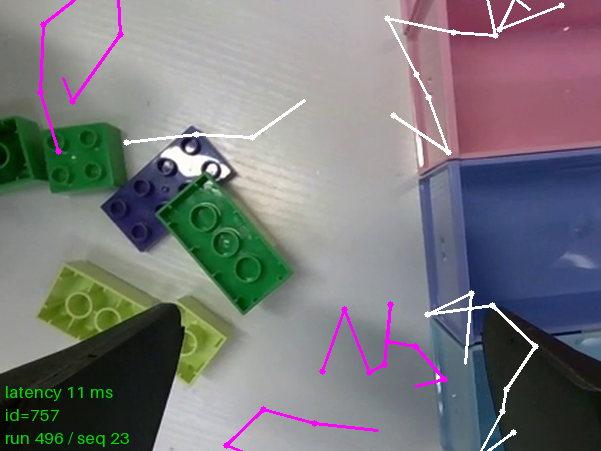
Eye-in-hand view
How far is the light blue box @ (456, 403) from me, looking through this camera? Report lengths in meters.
around 0.230 m

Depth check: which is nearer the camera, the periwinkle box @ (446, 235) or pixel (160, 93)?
the periwinkle box @ (446, 235)

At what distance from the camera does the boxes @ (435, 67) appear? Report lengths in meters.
around 0.215 m

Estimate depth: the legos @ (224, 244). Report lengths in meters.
around 0.258 m

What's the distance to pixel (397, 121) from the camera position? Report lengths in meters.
around 0.277 m

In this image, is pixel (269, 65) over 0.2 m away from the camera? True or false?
true

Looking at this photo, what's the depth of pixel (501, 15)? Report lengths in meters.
around 0.247 m

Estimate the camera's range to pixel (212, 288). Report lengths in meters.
around 0.284 m

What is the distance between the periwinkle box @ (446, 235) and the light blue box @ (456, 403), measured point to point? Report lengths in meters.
around 0.078 m

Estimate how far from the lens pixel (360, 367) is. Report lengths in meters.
around 0.279 m

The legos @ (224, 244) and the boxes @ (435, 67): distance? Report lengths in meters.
around 0.125 m

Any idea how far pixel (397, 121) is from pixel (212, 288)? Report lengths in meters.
around 0.132 m

